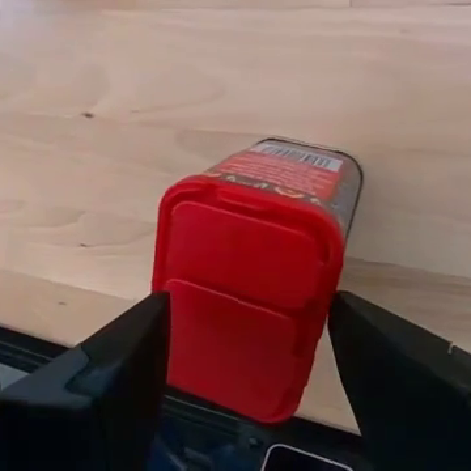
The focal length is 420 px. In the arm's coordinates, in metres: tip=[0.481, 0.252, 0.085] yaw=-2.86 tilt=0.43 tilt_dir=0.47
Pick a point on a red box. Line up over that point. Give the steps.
Red box: at (249, 288)
Going straight down, the gripper lands at: (258, 306)
Gap right in the image ≈ -0.001 m
Gap up in the image ≈ 0.006 m
Image right, in the arm's axes = (cos(yaw), sin(yaw)) = (cos(-2.86), sin(-2.86)) = (-0.961, -0.278)
Image up, in the arm's axes = (-sin(yaw), cos(yaw)) = (0.278, -0.961)
Move = gap right × image right + gap up × image up = -0.001 × (-0.961, -0.278) + 0.006 × (0.278, -0.961) = (0.003, -0.005) m
Goal = tip + move = (0.481, 0.252) + (0.003, -0.005) = (0.484, 0.247) m
Distance to move = √(0.003² + (-0.005)²) = 0.006 m
Lined up already (within 0.02 m)? 0.006 < 0.02, so yes
